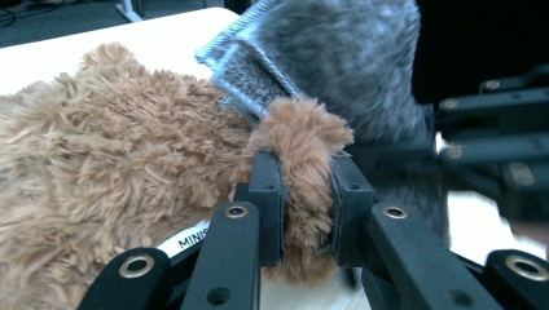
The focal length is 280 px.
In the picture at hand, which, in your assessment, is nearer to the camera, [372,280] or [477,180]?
[372,280]

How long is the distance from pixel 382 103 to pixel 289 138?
0.164 feet

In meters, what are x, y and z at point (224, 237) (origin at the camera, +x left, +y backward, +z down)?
(0.011, -0.061, 0.018)

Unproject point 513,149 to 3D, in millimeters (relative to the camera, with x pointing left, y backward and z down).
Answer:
(-80, -94, -2)

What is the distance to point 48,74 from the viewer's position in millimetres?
318

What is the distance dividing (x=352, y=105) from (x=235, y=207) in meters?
0.075

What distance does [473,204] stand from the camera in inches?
10.67

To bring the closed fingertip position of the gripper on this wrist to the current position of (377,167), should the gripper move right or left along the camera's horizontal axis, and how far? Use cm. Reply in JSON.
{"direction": "right", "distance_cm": 3.9}

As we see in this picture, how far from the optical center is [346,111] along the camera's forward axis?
12.3cm

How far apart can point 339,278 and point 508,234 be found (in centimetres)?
17.1

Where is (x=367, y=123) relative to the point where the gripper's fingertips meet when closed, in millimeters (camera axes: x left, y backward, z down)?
(-31, -10, -22)

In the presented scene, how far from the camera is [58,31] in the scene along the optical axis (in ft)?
5.048

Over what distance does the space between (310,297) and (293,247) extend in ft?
0.429

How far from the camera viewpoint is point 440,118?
14.1cm

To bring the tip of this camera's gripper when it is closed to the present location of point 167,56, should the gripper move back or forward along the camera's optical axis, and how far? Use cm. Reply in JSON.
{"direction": "forward", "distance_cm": 26.4}

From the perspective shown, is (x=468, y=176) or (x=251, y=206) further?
(x=468, y=176)

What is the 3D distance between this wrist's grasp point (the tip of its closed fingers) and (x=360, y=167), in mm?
40

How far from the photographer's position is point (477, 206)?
0.885 feet

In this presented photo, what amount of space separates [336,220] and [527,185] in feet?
0.189

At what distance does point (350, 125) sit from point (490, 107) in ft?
0.219

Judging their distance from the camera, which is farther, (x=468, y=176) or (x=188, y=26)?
(x=188, y=26)

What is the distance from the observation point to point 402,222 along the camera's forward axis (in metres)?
0.064

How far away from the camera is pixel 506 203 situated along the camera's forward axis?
0.086 m

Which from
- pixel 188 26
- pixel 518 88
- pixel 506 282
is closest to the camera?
pixel 506 282

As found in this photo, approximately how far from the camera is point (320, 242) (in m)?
0.083

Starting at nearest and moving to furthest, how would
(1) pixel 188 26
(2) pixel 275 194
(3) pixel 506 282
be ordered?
(3) pixel 506 282, (2) pixel 275 194, (1) pixel 188 26

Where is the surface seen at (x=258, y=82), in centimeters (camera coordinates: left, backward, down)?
(0.8, -13.3, -3.5)
